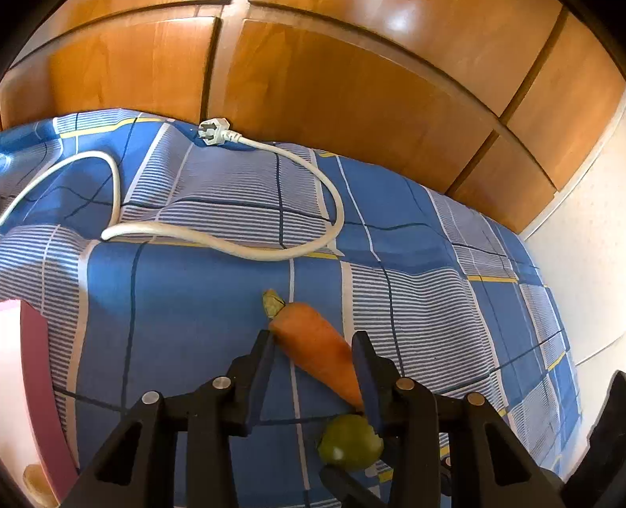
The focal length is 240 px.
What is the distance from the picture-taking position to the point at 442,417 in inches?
2.28

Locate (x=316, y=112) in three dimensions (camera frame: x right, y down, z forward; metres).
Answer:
(0.004, -0.163, 0.246)

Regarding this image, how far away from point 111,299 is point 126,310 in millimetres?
12

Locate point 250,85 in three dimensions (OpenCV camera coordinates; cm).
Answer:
(-6.5, -18.2, 20.8)

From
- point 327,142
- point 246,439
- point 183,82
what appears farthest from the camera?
point 327,142

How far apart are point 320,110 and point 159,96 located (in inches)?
7.30

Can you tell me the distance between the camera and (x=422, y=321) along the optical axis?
0.177 metres

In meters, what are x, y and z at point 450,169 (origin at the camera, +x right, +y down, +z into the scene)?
(0.221, -0.140, 0.332)

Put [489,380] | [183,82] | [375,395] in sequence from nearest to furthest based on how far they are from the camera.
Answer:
[375,395]
[489,380]
[183,82]

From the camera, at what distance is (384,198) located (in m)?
0.252

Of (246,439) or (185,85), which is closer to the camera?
(246,439)

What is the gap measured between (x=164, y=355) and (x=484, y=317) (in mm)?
286

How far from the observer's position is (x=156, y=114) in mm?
201

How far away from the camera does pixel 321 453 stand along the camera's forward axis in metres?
0.090

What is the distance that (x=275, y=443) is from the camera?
97 millimetres

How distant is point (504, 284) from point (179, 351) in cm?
37.9

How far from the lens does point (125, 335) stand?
10.0 cm

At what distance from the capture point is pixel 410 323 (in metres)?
0.171

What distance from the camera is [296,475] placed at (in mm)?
87

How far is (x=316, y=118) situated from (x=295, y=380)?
263mm

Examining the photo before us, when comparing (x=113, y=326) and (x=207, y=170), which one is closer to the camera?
(x=113, y=326)

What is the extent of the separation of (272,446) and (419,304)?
15.3cm

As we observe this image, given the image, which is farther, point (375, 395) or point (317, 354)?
point (317, 354)
